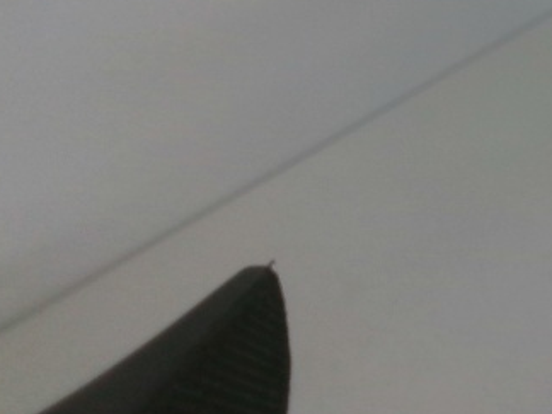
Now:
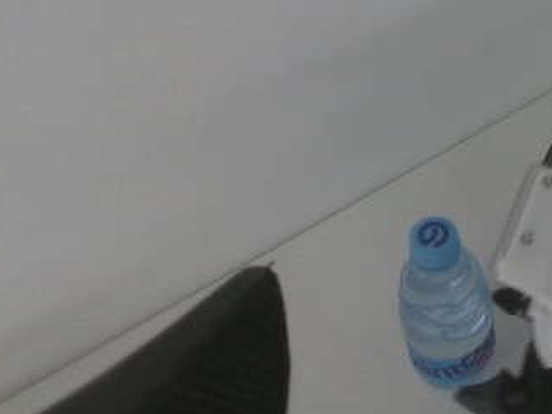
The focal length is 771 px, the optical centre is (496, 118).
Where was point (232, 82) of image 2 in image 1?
[183, 17]
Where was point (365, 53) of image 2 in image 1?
out of view
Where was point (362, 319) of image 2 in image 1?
[329, 262]
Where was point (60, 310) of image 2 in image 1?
[12, 259]
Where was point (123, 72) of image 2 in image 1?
[64, 6]
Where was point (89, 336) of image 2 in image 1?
[44, 284]
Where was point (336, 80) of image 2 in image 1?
[295, 16]
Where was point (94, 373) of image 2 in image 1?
[52, 322]
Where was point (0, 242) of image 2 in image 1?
out of view
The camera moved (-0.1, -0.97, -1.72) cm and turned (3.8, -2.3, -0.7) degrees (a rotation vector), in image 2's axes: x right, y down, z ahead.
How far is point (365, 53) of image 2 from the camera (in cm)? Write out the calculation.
Match in image 1: out of view, so can't triangulate
Depth by eye ≈ 61.9 cm
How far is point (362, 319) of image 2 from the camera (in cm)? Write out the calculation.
Match in image 1: (329, 262)
Lens distortion: small
Corrected for the turn = (329, 262) rotated by (-3.8, 2.3, 0.7) degrees = (357, 312)
Disparity in y = 312 - 319 = -7 px, too small to triangulate
Depth by eye ≈ 65.9 cm
